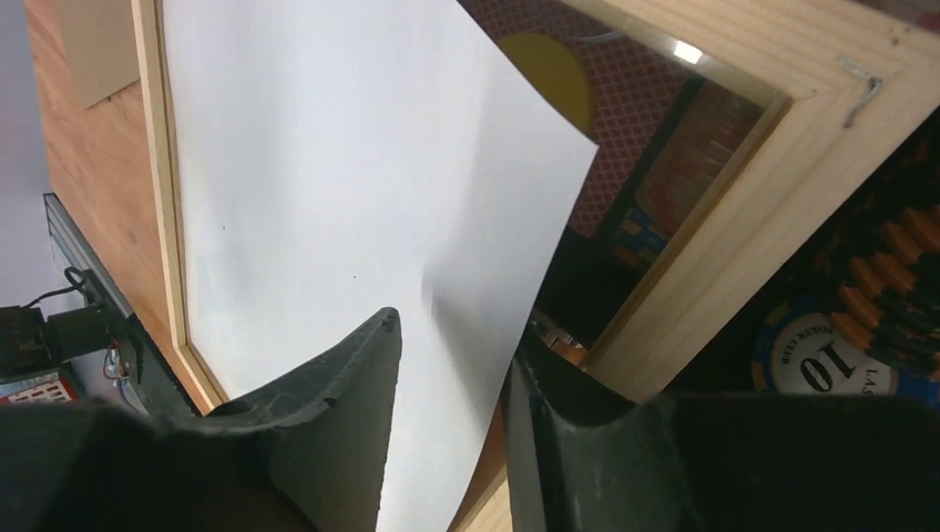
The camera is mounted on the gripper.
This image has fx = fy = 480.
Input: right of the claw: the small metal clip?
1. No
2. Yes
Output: 2. Yes
